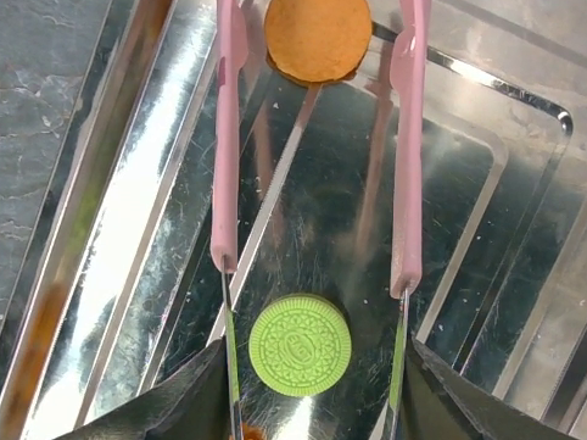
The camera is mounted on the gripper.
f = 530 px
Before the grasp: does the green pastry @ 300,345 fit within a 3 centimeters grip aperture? No
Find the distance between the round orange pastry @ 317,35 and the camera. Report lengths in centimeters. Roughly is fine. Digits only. 21
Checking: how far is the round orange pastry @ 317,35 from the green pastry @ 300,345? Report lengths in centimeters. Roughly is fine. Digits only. 13
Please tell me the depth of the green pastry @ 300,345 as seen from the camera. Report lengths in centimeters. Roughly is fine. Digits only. 23
